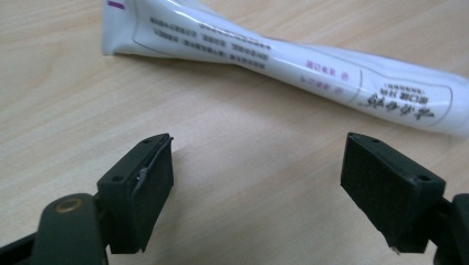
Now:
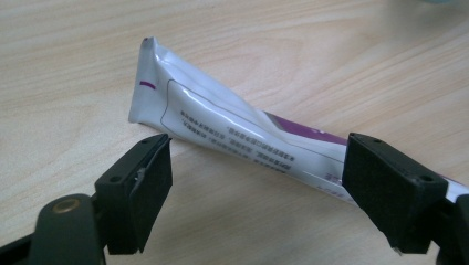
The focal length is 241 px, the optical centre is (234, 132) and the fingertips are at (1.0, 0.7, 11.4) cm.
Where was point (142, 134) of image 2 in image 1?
[118, 65]
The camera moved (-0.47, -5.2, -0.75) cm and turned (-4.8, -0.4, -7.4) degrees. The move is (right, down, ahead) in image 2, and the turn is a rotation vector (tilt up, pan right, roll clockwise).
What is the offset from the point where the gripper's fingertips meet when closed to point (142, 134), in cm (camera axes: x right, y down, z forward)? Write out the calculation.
Same point in image 1: (118, 65)
Lens distortion: small
With the camera's turn undone = (118, 65) rotated by (4.8, 0.4, 7.4) degrees = (128, 28)
Parallax in y = 28 - 134 = -106 px
Pixels from centre = 28 - 132 = -104 px
Depth = (focal length × move down - pixels from centre × move ahead) / parallax = (241 × (-5.2) - (-104) × (-0.75)) / (-106) = (-1253.2 - 78) / (-106) = -1331.2 / (-106) = 12.6 cm
Right of the camera = (x - centre x) × depth / focal length = (142 - 234) × 12.6 / 241 = -4.8 cm
Down from the camera = (y - centre y) × depth / focal length = (134 - 132) × 12.6 / 241 = 0.1 cm
From the fingertips = (right, down, depth) - fingertips = (-4.8, 0.1, 12.6) - (1.0, 0.7, 11.4) = (-5.8, -0.6, 1.2) cm
Between the fingers? no
